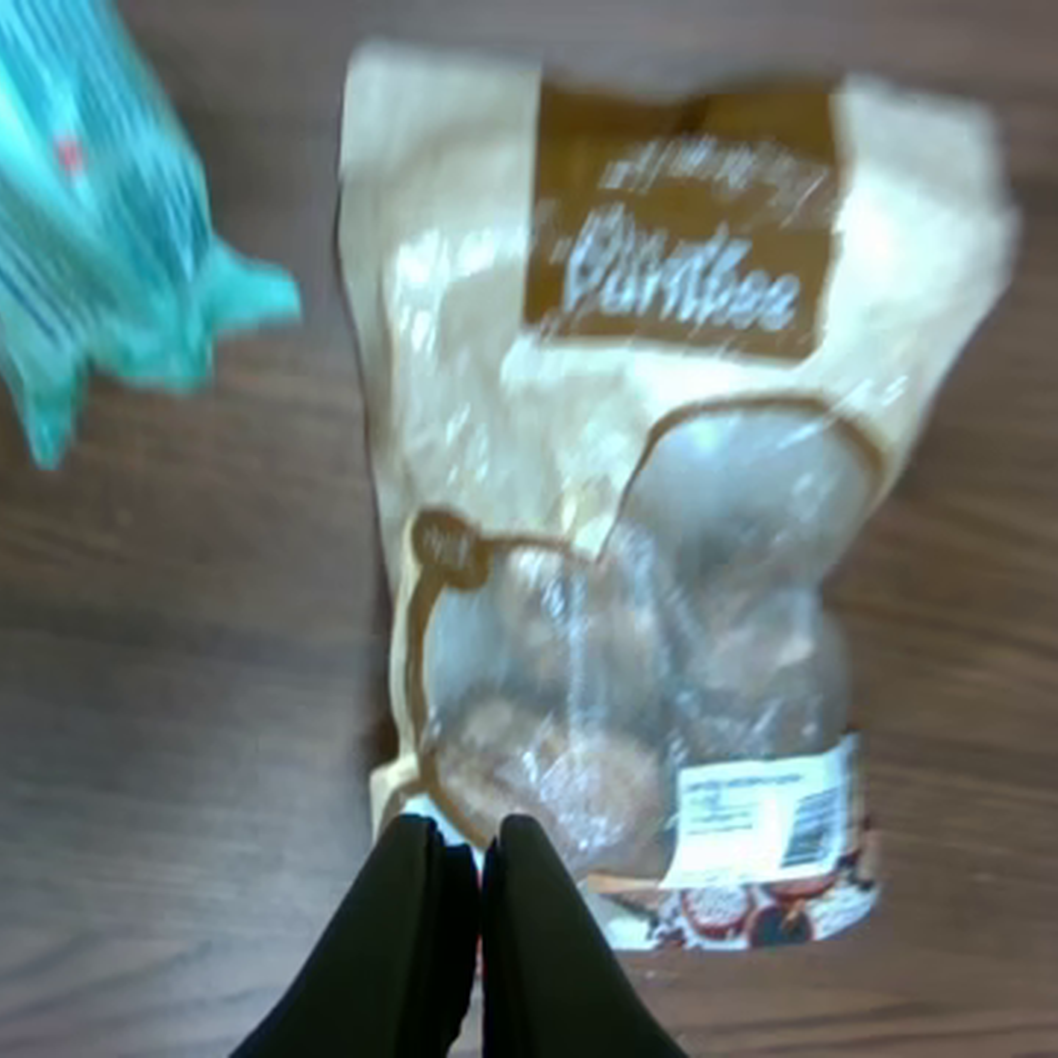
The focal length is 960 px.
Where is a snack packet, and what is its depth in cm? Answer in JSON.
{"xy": [677, 283], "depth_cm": 20.9}
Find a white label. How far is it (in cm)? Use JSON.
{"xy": [762, 809], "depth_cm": 23.5}
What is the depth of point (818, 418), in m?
0.23
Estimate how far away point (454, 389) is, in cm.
21.3
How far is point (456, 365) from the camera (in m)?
0.21
